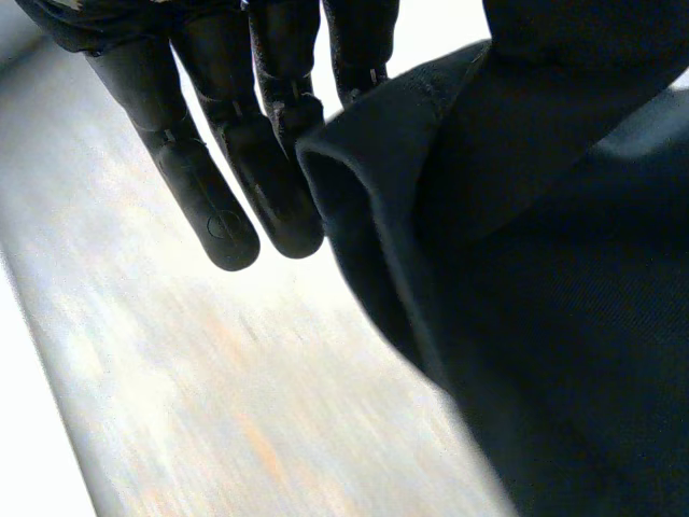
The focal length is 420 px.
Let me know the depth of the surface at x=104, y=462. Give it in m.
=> 0.563 metres
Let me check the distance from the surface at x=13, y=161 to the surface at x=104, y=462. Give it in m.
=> 0.689 metres
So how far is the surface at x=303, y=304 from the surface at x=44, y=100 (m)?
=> 0.833 metres
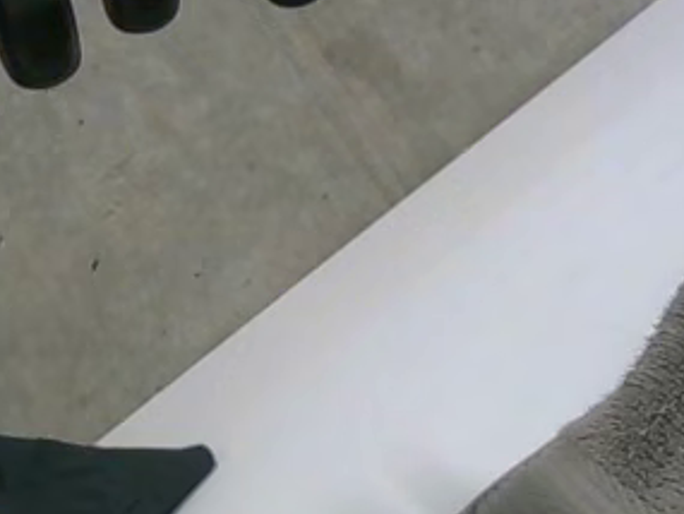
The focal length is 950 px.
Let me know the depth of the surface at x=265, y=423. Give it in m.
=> 0.480 metres
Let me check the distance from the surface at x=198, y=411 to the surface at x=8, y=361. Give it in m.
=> 0.162 metres
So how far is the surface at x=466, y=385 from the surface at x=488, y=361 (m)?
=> 0.016 metres
